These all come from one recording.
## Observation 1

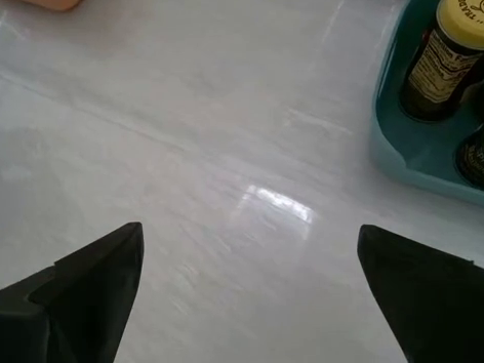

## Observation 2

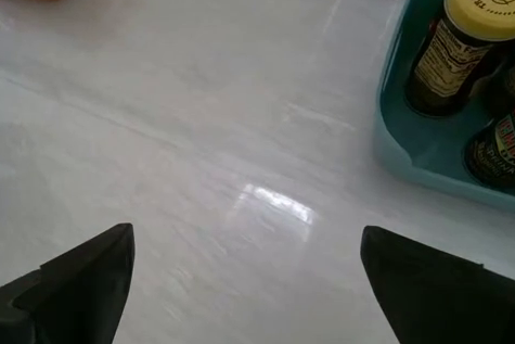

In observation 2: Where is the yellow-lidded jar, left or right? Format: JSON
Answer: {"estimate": "right"}
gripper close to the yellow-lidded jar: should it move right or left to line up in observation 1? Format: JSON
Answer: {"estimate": "right"}
